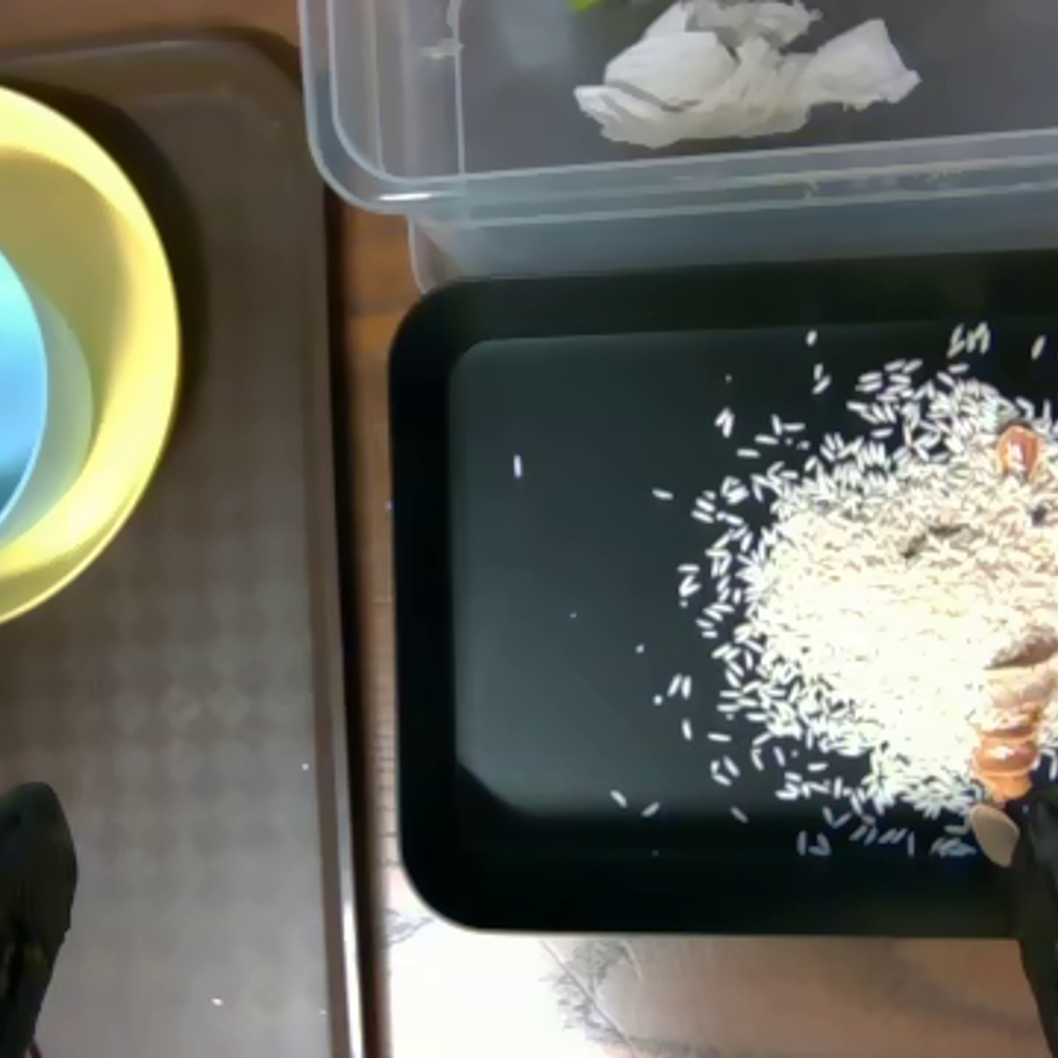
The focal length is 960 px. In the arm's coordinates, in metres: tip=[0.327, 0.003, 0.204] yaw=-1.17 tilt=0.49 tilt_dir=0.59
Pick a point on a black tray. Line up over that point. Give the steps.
Black tray: at (568, 377)
Where the gripper would land: (598, 668)
Offset right in the image ≈ -0.010 m
Offset up in the image ≈ 0.094 m
Image right, in the arm's axes = (cos(yaw), sin(yaw)) = (cos(-1.17), sin(-1.17)) = (0.390, -0.921)
Image up, in the arm's axes = (-sin(yaw), cos(yaw)) = (0.921, 0.390)
Move = offset right × image right + offset up × image up = -0.010 × (0.390, -0.921) + 0.094 × (0.921, 0.390) = (0.083, 0.046) m
Goal = tip + move = (0.327, 0.003) + (0.083, 0.046) = (0.410, 0.049) m
Length of the move = √(0.083² + 0.046²) = 0.095 m
Lined up before the move (within 0.02 m)? 0.095 ≥ 0.02, so no
